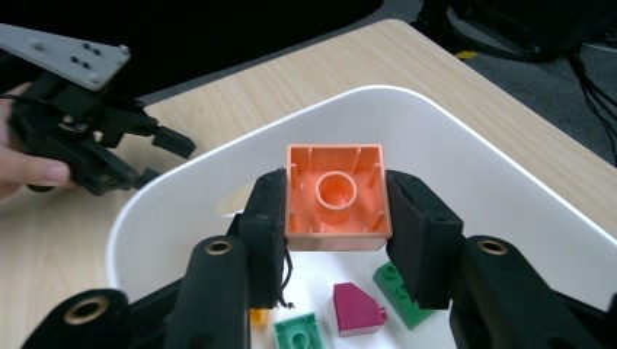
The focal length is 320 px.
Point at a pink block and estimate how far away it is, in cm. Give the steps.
Position in the image: (361, 314)
Opposite edges: (337, 311), (377, 304)
Size in the image = √((377 - 337)² + (311 - 304)²) = 41 px
Real size ≈ 2.8 cm
Depth = focal length × real size / size in the image = 320 × 2.8 / 41 = 21.9 cm
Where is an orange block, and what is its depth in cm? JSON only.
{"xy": [336, 210], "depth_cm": 9.3}
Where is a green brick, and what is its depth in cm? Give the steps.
Position in the image: (386, 277)
Opposite edges: (377, 269), (422, 321)
Size in the image = √((422 - 377)² + (321 - 269)²) = 69 px
Real size ≈ 4.9 cm
Depth = focal length × real size / size in the image = 320 × 4.9 / 69 = 22.7 cm
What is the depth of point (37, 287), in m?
0.28
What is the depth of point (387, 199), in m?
0.10
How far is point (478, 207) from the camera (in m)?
0.18
